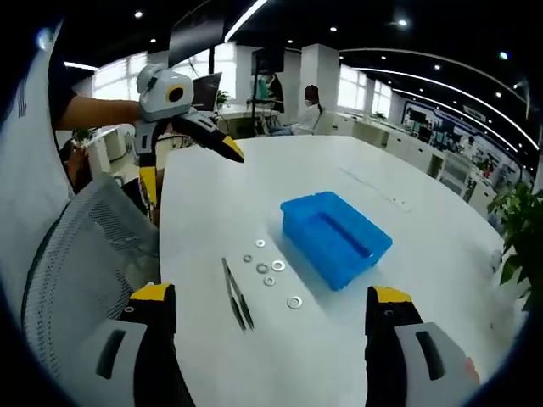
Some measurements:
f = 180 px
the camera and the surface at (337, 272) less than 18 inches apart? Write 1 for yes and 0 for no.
1
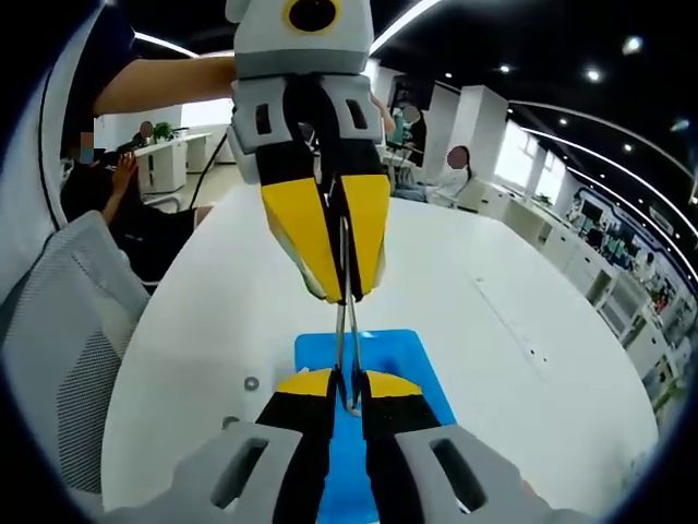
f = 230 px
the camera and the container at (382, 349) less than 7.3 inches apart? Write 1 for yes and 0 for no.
0
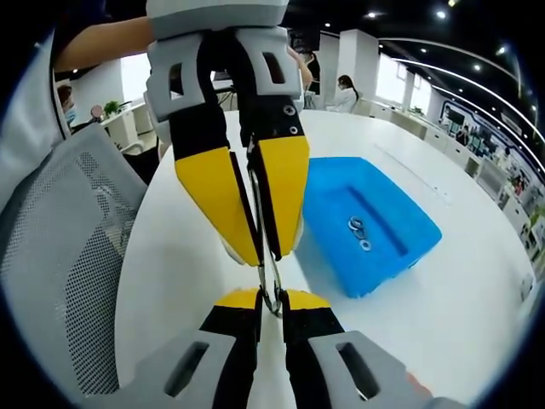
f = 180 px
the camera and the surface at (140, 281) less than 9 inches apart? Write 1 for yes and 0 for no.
1
